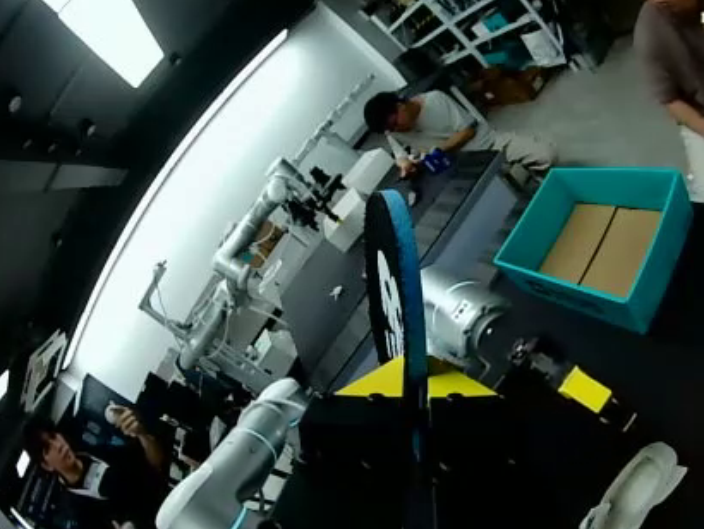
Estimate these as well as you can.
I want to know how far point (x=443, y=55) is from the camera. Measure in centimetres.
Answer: 405.0
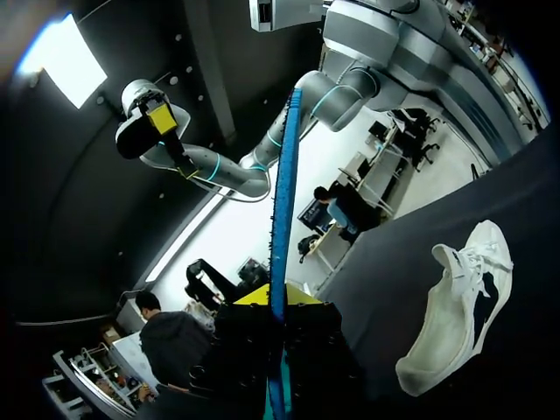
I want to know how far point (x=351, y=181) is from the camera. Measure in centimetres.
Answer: 318.7
